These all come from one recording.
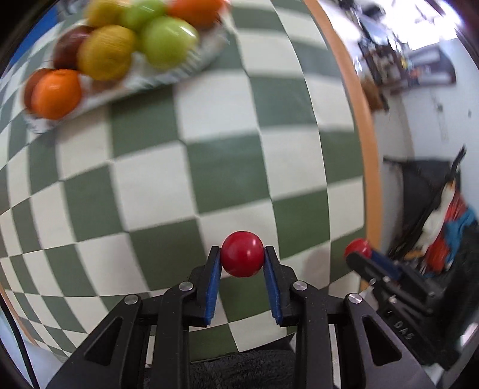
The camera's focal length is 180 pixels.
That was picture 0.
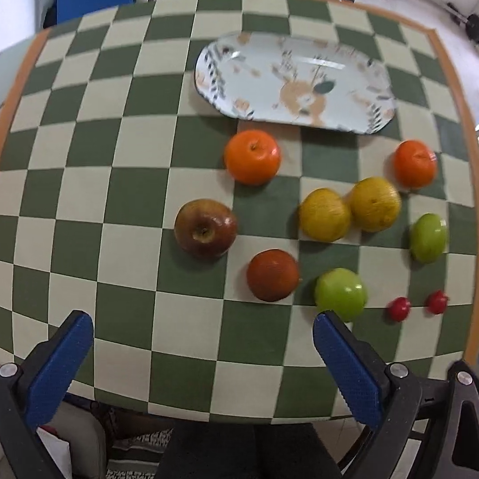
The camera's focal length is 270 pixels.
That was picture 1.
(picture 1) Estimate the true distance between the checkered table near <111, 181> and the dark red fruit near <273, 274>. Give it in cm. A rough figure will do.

roughly 22 centimetres

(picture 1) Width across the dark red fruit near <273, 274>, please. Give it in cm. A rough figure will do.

roughly 5 centimetres

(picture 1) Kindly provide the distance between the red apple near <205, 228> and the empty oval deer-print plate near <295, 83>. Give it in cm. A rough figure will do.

roughly 22 centimetres

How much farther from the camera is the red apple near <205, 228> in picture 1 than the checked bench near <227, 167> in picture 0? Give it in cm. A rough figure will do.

6 centimetres

